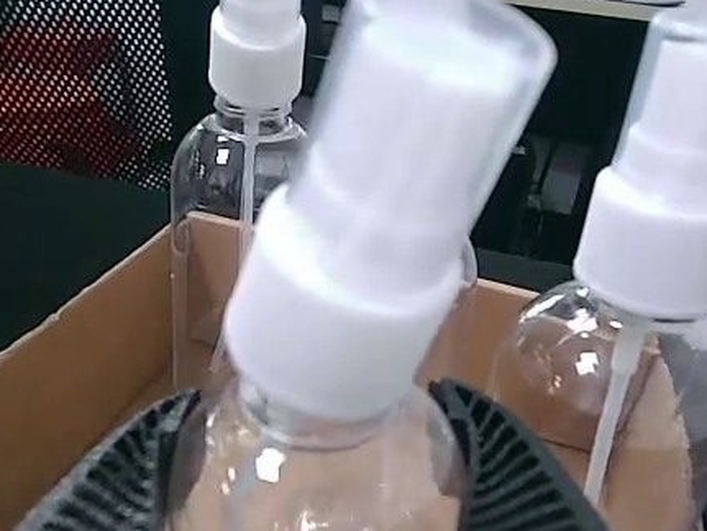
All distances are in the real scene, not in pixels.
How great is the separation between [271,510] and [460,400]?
0.112ft

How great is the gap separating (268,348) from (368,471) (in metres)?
0.023

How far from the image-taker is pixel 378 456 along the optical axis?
10.1cm

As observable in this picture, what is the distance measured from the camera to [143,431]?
4.14 inches

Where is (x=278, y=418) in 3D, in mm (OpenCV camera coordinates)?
(-10, 20, 98)

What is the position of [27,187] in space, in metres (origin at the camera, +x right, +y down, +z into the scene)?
(-0.138, -0.033, 0.312)

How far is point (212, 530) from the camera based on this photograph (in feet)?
0.324

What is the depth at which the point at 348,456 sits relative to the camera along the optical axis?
0.099m

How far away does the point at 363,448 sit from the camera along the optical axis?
10.0 cm

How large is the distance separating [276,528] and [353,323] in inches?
1.22

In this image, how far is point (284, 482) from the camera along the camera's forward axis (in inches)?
3.86

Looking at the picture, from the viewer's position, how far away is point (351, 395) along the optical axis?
94 mm

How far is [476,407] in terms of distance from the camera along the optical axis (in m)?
0.113

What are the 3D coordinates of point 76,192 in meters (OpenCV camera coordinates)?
(-0.118, -0.031, 0.314)

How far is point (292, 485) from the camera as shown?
98 mm

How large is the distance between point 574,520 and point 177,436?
0.054 meters
